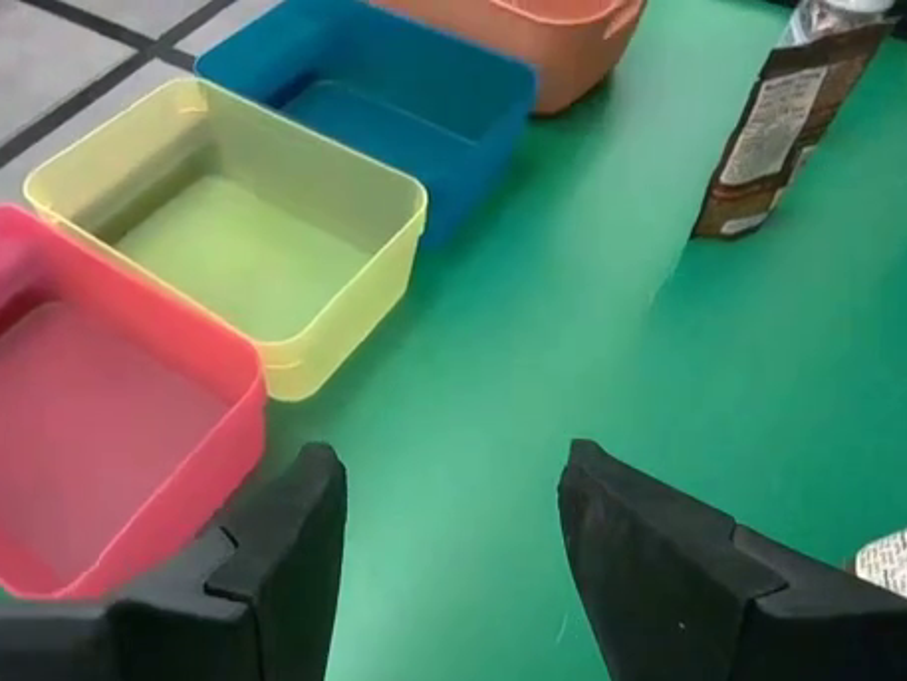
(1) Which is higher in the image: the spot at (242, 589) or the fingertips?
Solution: the fingertips
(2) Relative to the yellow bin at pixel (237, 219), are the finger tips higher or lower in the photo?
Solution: lower
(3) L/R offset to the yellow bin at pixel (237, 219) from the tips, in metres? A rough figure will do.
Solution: 0.11 metres left
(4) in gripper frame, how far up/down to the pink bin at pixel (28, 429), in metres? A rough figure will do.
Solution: 0.09 metres down
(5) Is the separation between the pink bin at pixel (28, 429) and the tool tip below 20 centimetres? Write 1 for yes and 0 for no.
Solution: 0
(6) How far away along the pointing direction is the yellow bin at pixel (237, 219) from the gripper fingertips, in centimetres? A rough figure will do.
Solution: 32 centimetres
